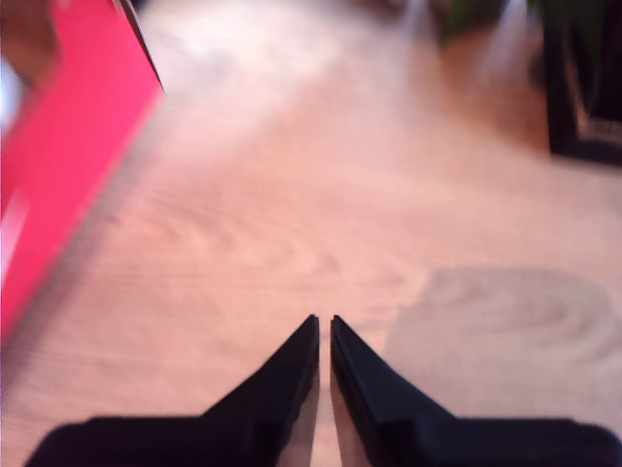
Which one is more distant from the lens: the spot at pixel (350,348) or the spot at pixel (30,381)?
The spot at pixel (30,381)
What is the distance between the spot at pixel (304,286) and the spot at pixel (30,381), measured point to point? Roughly is fine.
15 cm
How far away from the viewer does the spot at pixel (304,286) sit? Roughly is fine.
26 cm
How far back from the lens is the spot at pixel (80,268)? Roughly is fine.
26 cm
What's the camera depth reading for the spot at pixel (560,233)? Roughly is fine.
28 cm
Report the depth value at the spot at pixel (353,69). Roughly is fine.
32 cm
